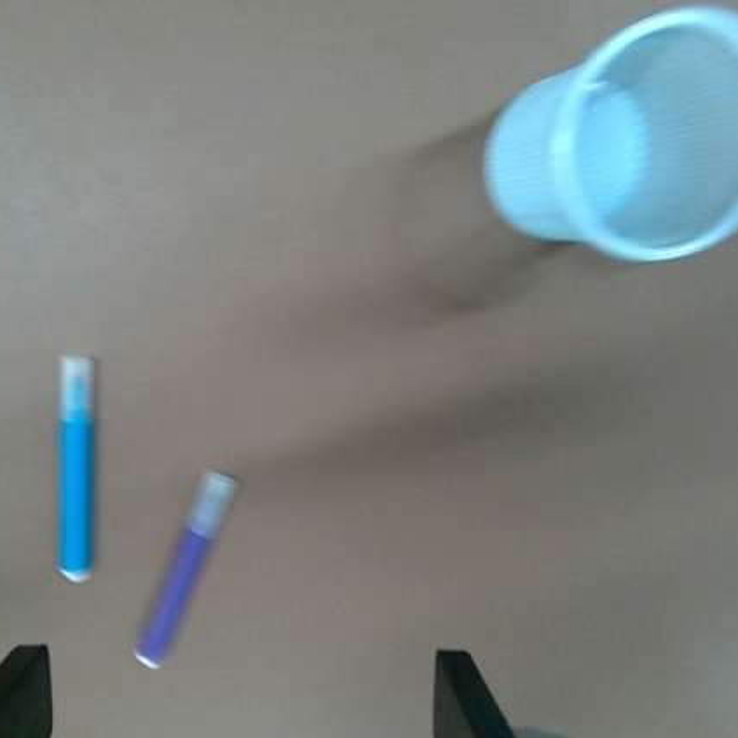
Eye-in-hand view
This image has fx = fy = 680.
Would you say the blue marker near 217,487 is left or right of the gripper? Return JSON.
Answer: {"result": "left"}
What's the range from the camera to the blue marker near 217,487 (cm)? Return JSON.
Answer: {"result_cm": 38.9}
